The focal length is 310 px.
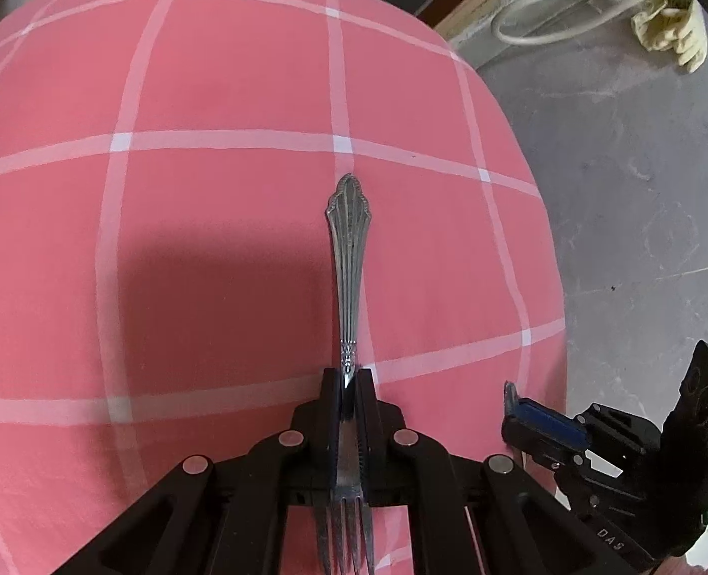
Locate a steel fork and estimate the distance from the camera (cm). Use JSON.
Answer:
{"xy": [347, 271], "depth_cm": 12.6}

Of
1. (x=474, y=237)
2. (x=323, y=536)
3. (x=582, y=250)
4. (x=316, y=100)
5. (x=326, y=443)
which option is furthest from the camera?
(x=582, y=250)

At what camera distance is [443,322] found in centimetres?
14.4

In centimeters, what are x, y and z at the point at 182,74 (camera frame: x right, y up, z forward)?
(-7.6, 9.8, 9.9)

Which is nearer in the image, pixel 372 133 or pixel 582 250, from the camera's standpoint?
pixel 372 133

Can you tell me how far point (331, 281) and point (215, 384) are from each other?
61 millimetres

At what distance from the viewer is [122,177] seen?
8.9 cm

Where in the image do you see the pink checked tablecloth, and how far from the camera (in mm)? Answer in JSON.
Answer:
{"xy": [200, 230], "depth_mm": 104}

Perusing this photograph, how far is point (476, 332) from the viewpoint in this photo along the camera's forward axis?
150 millimetres

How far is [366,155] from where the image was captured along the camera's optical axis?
14.1 cm

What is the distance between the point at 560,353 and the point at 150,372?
0.836ft

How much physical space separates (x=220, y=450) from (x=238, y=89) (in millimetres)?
151

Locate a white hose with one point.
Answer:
[558,35]

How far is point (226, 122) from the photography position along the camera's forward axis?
0.363 ft

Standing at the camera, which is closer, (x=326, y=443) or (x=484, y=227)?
(x=326, y=443)

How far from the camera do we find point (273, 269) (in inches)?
4.54

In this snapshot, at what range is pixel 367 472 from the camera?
67mm

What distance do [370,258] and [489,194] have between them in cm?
10.5

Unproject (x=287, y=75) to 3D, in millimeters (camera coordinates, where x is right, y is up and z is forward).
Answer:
(-31, 104, 123)

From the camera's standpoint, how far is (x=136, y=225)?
9.2 cm
